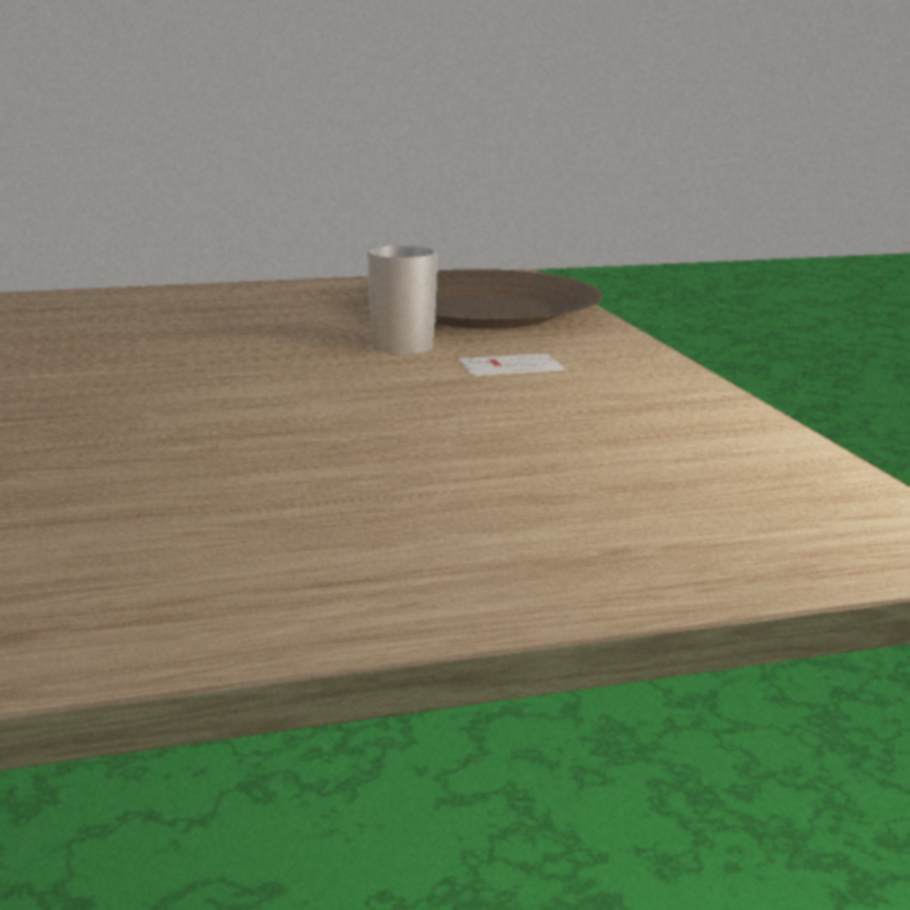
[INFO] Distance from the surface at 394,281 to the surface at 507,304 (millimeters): 236
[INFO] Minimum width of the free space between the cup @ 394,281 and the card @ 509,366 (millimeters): 42
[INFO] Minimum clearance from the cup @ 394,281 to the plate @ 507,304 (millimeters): 15
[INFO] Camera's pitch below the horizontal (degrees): 20
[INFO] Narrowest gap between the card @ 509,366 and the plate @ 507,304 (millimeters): 58
